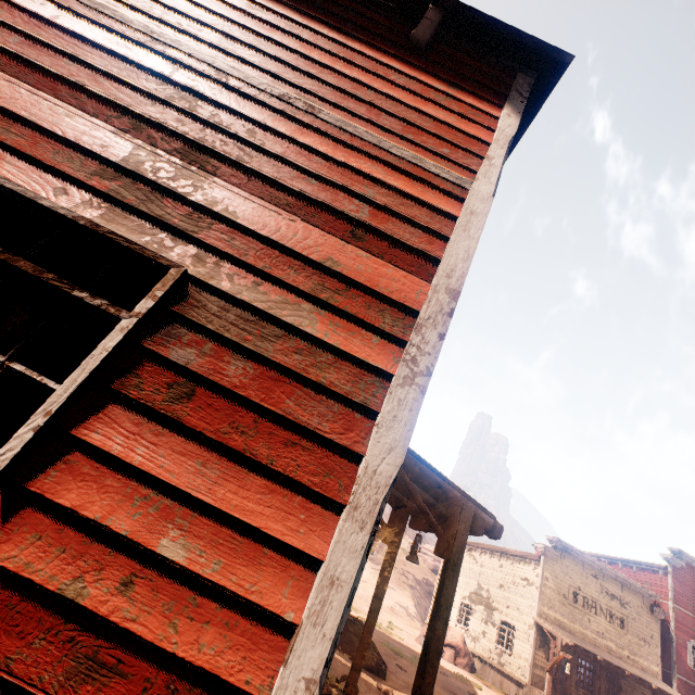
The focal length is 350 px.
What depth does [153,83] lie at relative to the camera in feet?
7.69

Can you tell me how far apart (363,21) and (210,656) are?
470 centimetres

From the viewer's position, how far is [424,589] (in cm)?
4016

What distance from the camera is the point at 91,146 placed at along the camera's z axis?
199 centimetres

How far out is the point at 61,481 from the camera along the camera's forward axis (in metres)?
1.28

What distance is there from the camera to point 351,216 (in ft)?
7.08

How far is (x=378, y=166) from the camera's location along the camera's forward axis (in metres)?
2.43

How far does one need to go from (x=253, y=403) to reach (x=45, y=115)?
213 cm

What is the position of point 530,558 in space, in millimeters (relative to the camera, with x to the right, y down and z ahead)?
(11782, 13600, 22375)

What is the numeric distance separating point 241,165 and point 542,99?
10.9 feet

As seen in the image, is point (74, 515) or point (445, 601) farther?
point (445, 601)

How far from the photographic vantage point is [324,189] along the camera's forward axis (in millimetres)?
2227

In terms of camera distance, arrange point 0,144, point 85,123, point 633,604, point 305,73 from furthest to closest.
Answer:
point 633,604 > point 305,73 > point 85,123 > point 0,144

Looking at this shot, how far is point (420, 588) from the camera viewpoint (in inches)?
1572

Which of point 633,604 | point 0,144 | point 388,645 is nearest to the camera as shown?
point 0,144

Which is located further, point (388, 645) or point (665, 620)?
point (665, 620)

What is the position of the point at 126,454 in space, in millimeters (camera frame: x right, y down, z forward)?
(-864, 418, 1359)

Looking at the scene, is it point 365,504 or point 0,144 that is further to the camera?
point 0,144

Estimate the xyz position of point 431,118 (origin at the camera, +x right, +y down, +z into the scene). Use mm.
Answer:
(684, -1859, 2826)

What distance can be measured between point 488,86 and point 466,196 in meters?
1.61

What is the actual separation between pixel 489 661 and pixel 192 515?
1136 inches

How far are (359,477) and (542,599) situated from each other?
88.5ft

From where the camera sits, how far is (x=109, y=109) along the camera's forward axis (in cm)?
217
